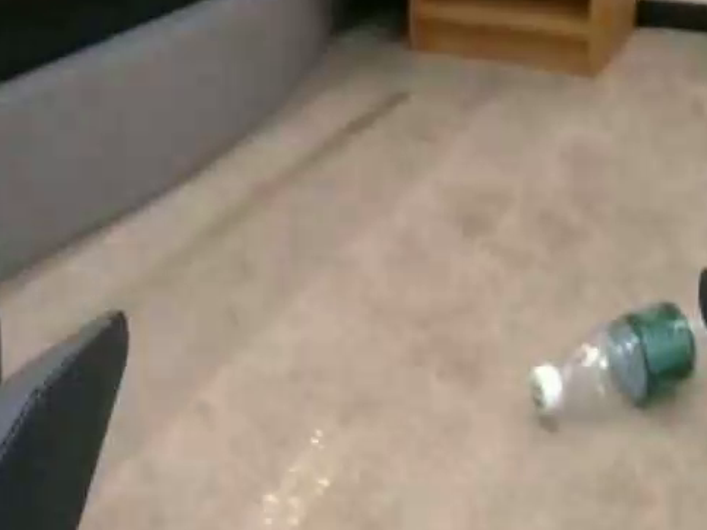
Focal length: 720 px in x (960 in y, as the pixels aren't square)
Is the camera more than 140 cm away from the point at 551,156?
no
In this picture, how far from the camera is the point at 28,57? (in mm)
878 mm
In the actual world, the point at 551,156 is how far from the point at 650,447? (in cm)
52.4 cm
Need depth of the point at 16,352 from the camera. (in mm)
792 mm
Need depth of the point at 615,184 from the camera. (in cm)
100.2 cm
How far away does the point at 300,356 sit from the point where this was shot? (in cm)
74.8 cm
